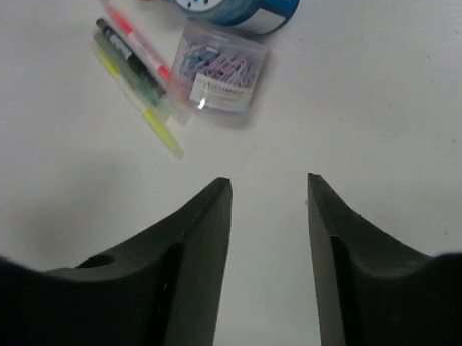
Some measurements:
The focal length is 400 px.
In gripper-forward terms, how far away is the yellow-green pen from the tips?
0.158 m
